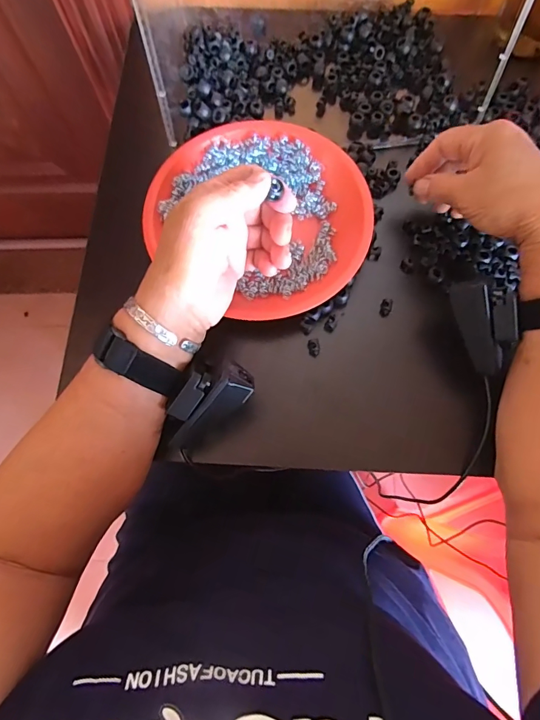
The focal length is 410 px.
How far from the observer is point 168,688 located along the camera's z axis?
0.672 feet

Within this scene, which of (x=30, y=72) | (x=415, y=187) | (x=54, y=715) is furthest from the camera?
(x=30, y=72)

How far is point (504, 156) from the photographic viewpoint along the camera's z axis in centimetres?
28.5

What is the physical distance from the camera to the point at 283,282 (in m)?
0.36

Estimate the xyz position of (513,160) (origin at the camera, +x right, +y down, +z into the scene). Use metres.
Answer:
(0.165, -0.135, 0.282)

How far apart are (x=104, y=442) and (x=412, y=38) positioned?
0.48 m

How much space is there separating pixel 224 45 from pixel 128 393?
0.37 m

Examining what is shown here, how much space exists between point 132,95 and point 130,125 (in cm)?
3.0

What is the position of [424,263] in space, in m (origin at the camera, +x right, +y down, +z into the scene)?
(0.137, -0.085, 0.368)

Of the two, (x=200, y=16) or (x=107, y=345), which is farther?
(x=200, y=16)

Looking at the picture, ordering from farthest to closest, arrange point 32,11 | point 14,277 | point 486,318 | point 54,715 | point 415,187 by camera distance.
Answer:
point 14,277, point 32,11, point 415,187, point 486,318, point 54,715

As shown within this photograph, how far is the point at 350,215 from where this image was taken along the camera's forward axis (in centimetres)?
37.1

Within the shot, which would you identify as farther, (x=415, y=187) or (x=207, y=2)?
(x=207, y=2)

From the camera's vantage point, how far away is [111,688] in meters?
0.20

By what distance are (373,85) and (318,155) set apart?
0.12 m

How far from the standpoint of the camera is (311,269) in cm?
36.4

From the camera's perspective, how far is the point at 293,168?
0.39 metres

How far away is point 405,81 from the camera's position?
42.7cm

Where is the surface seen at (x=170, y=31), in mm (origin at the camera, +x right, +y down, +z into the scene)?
(-99, -324, 409)

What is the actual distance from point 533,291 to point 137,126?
0.43 m

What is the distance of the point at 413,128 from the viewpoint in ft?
1.33

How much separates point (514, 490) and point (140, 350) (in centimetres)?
27.5

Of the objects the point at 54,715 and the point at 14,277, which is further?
the point at 14,277
